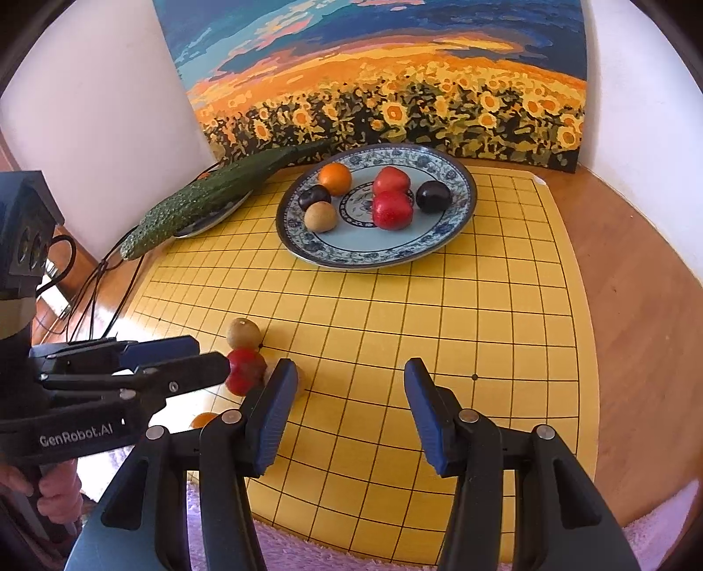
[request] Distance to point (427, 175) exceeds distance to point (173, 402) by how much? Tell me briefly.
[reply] 0.064 m more distance.
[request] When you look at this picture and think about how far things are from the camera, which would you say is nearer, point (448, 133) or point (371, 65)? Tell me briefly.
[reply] Point (371, 65).
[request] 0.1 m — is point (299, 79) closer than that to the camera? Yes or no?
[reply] no
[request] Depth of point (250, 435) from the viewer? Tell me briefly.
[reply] Somewhere near 0.068 m.
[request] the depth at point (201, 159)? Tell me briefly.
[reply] That's 0.372 m.
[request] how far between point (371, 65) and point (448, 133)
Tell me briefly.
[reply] It's about 0.112 m.
